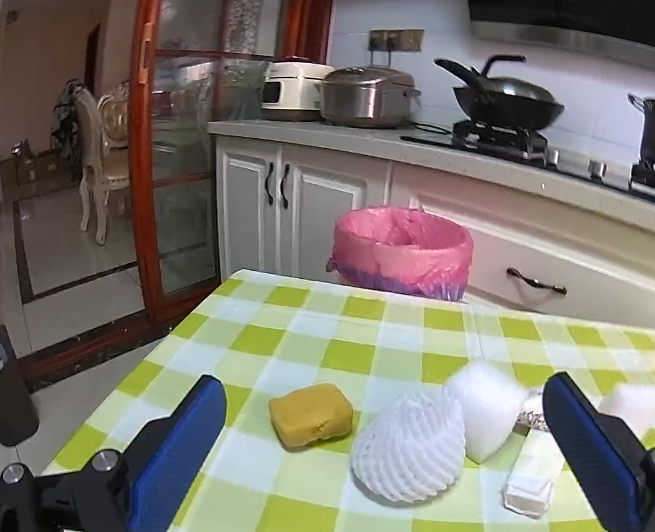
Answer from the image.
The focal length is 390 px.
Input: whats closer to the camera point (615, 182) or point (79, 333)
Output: Point (615, 182).
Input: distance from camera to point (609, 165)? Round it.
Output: 93 cm.
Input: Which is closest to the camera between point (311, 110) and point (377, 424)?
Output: Point (377, 424).
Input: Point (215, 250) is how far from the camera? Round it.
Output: 161 cm.
